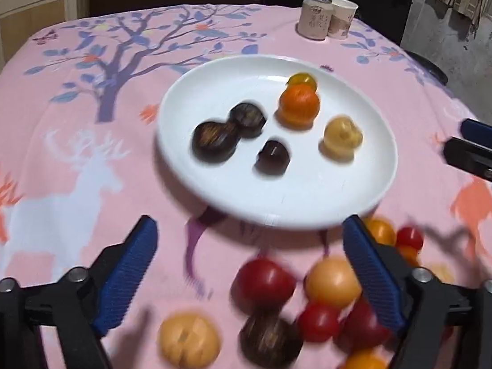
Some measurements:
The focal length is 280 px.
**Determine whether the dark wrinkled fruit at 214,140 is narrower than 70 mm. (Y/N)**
Y.

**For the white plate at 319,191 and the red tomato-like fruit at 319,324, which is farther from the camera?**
white plate

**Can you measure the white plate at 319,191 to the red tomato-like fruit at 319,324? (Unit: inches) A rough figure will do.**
5

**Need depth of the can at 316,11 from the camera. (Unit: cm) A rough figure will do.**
49

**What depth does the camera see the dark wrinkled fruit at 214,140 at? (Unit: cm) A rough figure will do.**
25

